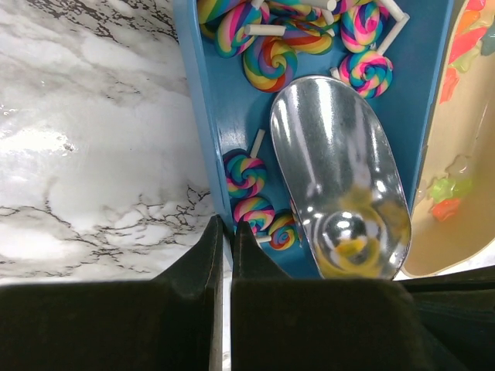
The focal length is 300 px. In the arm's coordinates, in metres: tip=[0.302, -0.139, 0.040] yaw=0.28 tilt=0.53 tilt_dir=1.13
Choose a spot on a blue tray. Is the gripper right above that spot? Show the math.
Blue tray: at (230, 110)
Spot straight below the gripper: (225, 209)
Offset right in the picture ≈ 0.006 m
Offset up in the picture ≈ 0.052 m
Picture right, in the arm's axes = (cos(yaw), sin(yaw)) = (cos(0.28), sin(0.28)) = (0.961, 0.276)
Picture up, in the arm's axes = (-sin(yaw), cos(yaw)) = (-0.276, 0.961)
Move = offset right · picture right + offset up · picture up = 0.006 · (0.961, 0.276) + 0.052 · (-0.276, 0.961) = (-0.009, 0.052) m
Target = tip + move = (0.302, -0.139) + (-0.009, 0.052) = (0.293, -0.087) m
Length of the move = √((-0.009)² + 0.052²) = 0.053 m
Lined up (within 0.02 m)? 0.053 ≥ 0.02, so no
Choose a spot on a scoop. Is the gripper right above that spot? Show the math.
Scoop: at (330, 143)
Spot straight below the gripper: (225, 209)
Offset right in the picture ≈ 0.052 m
Offset up in the picture ≈ 0.035 m
Picture right, in the arm's axes = (cos(yaw), sin(yaw)) = (cos(0.28), sin(0.28)) = (0.961, 0.276)
Picture up, in the arm's axes = (-sin(yaw), cos(yaw)) = (-0.276, 0.961)
Move = offset right · picture right + offset up · picture up = 0.052 · (0.961, 0.276) + 0.035 · (-0.276, 0.961) = (0.040, 0.048) m
Target = tip + move = (0.302, -0.139) + (0.040, 0.048) = (0.342, -0.091) m
Length of the move = √(0.040² + 0.048²) = 0.062 m
Lined up (within 0.02 m)? 0.062 ≥ 0.02, so no
